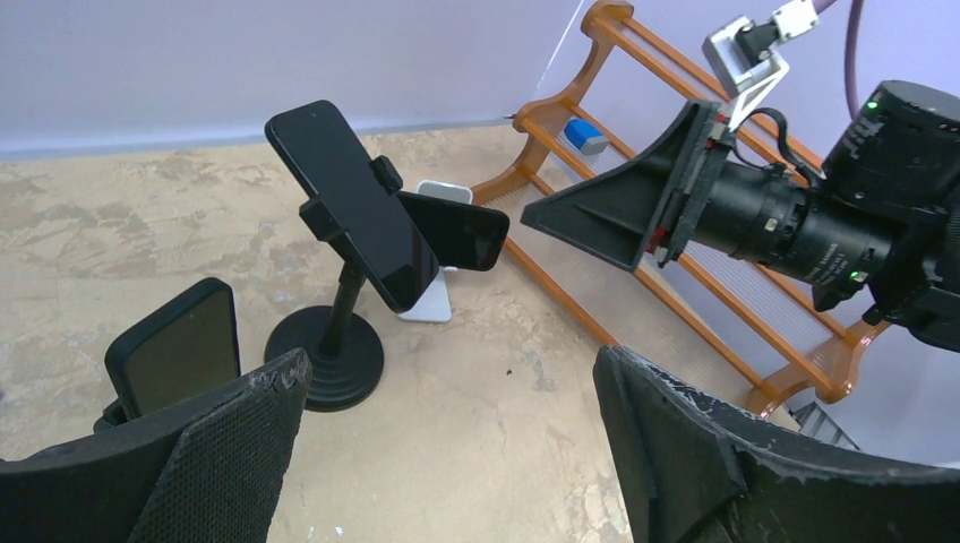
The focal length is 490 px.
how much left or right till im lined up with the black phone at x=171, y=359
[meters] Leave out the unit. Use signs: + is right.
-0.172

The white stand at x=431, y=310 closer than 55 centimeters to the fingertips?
yes

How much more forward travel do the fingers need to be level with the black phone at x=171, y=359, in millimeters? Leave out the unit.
69

